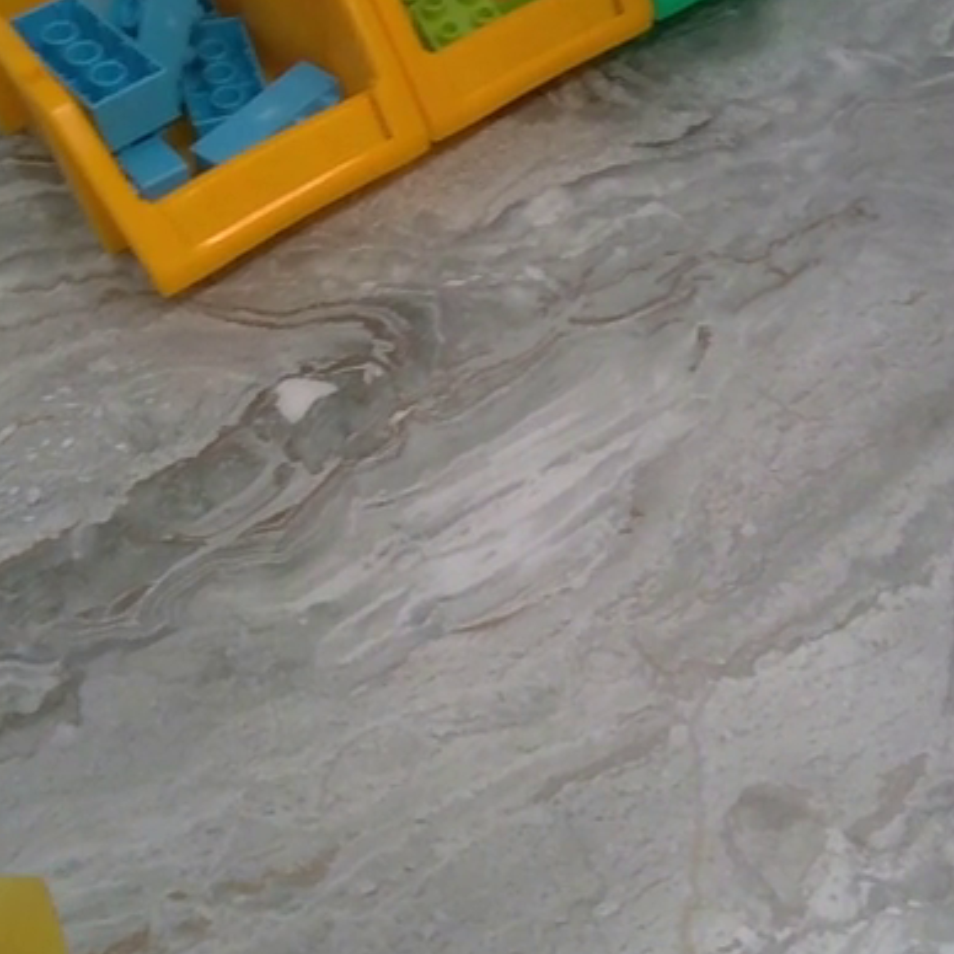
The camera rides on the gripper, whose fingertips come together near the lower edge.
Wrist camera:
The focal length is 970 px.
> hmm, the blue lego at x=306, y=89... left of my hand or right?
left
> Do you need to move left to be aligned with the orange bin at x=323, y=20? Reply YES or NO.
YES
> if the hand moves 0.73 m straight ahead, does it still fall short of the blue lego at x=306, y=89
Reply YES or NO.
NO
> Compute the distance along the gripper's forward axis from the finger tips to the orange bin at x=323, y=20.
approx. 13.6 in
